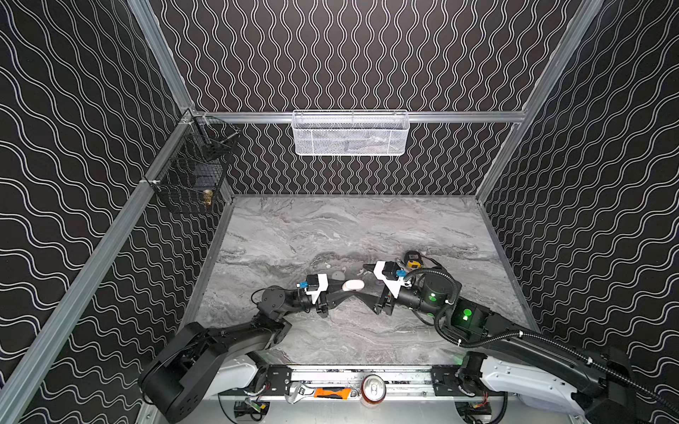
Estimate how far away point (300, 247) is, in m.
1.053
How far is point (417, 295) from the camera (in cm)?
59.4
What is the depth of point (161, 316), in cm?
81.6
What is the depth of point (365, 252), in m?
1.041
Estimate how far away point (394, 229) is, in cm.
111.9
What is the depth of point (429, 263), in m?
1.009
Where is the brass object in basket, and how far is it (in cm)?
(206, 192), 83.8 cm
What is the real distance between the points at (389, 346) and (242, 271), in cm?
58.2
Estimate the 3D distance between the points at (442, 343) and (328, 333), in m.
0.363
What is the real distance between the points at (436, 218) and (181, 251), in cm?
100.7
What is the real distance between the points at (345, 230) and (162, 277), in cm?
65.7
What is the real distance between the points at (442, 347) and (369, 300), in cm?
40.0
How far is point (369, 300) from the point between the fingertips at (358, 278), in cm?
7.5
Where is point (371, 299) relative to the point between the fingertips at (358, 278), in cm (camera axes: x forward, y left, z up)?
-6.4, -2.6, -3.4
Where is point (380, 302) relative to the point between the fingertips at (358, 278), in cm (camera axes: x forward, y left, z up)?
-7.7, -4.5, -3.7
